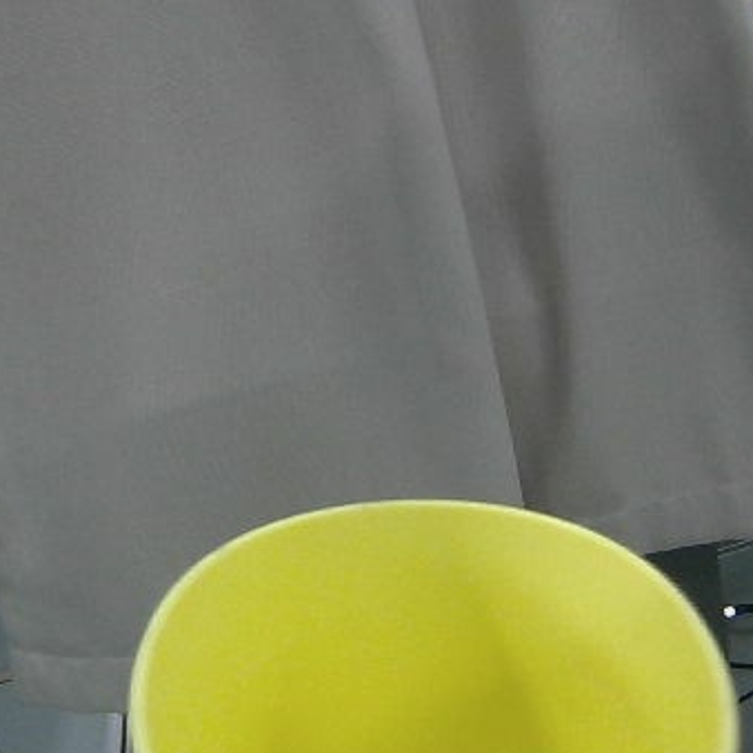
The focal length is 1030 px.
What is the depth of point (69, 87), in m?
0.744
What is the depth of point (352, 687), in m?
0.158
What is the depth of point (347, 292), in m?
0.788
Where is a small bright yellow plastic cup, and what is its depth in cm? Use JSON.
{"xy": [380, 667], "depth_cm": 15.8}
